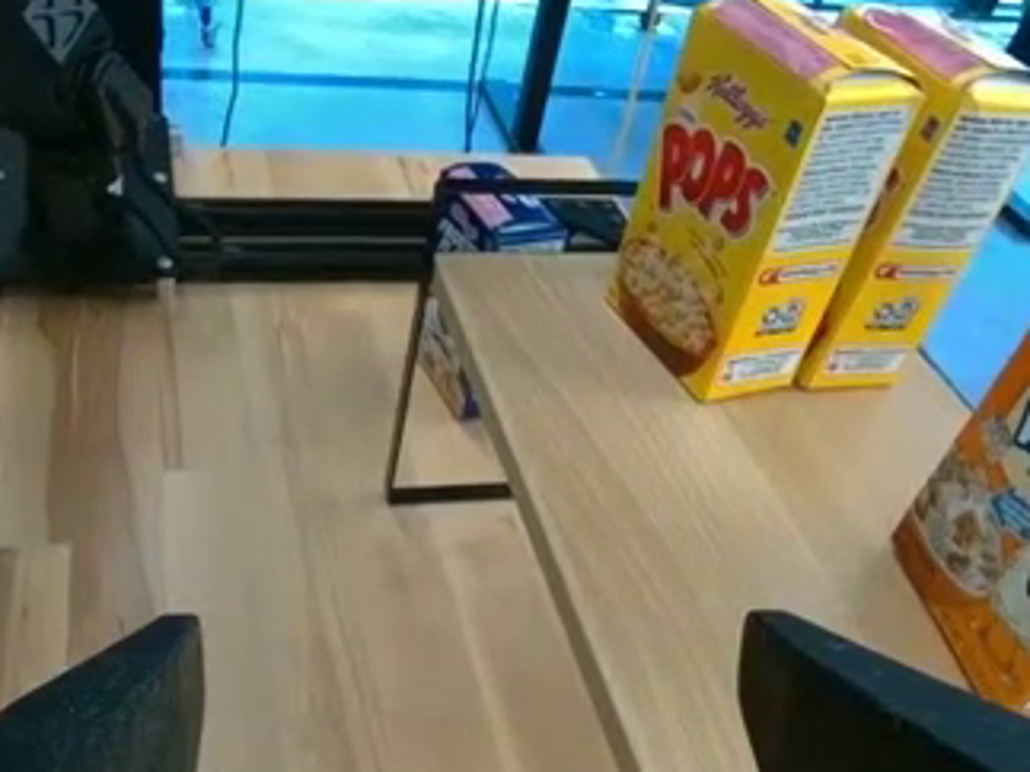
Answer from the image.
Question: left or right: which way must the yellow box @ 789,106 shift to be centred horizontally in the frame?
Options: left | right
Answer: left

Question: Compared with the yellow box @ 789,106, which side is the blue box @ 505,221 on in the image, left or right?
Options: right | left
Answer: left

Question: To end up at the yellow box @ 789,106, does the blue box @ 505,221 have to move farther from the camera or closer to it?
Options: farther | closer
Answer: closer

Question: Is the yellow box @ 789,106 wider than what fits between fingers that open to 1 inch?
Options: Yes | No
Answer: Yes

